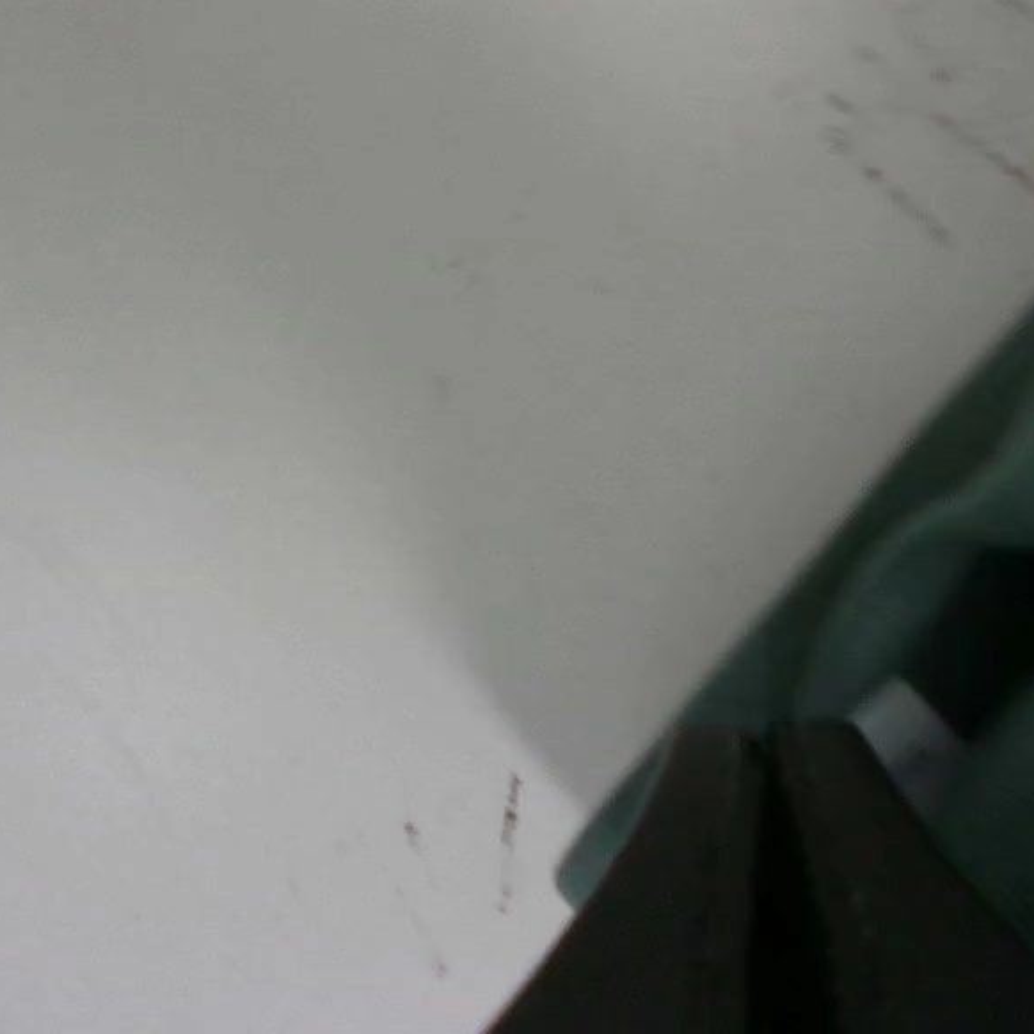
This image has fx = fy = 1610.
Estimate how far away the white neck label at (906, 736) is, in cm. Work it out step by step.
True span: about 1.1 cm
Edges: (872, 693), (945, 784)
Apparent span = sqrt((945 - 872)^2 + (784 - 693)^2) = 117 px
Distance = focal length * true span / apparent span = 1610 * 1.1 / 117 = 15.1 cm
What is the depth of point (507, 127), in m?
0.182
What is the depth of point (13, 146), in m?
0.212
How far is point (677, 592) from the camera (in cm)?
16.8
